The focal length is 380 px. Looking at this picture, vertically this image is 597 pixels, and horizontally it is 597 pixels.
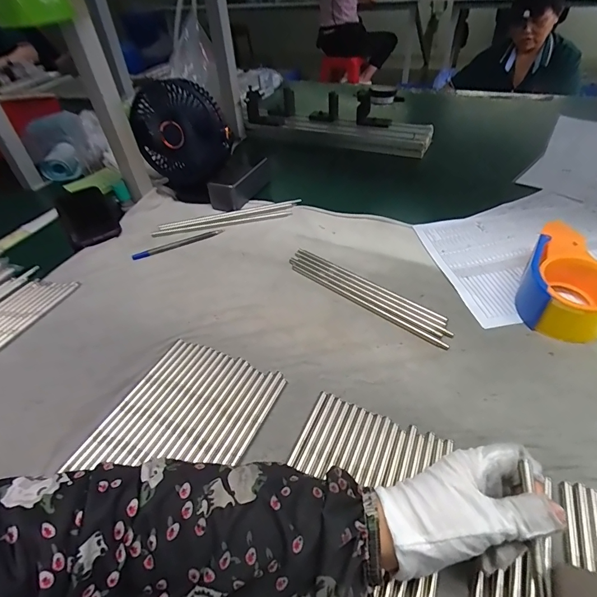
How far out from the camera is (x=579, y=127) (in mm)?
849

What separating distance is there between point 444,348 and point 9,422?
467 millimetres

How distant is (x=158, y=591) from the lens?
0.757 ft

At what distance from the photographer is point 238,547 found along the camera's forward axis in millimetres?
229

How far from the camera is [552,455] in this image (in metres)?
0.32

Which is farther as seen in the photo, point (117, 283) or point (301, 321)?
point (117, 283)

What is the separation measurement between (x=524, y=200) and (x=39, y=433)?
752 mm

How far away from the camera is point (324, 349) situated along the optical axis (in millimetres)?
425

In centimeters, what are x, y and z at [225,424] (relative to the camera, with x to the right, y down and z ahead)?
(-7.0, 12.0, 35.9)

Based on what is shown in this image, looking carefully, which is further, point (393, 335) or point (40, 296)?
point (40, 296)

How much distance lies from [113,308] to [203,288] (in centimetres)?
11.8

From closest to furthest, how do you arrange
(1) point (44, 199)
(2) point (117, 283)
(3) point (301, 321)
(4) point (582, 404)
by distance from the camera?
1. (4) point (582, 404)
2. (3) point (301, 321)
3. (2) point (117, 283)
4. (1) point (44, 199)

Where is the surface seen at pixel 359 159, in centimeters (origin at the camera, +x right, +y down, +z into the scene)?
(13.1, -30.0, 81.3)

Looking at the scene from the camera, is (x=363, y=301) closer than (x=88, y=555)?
No

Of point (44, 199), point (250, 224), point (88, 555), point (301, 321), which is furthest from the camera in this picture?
point (44, 199)

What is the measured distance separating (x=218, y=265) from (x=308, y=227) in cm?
16.3

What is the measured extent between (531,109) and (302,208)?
0.80 meters

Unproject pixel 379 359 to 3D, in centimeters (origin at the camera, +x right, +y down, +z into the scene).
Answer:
(8.8, 6.6, 40.6)

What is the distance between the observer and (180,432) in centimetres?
35.3

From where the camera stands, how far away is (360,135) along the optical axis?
83.6 cm

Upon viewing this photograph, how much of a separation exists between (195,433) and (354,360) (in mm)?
176

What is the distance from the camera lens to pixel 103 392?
40.3 centimetres

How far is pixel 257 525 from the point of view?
9.24 inches
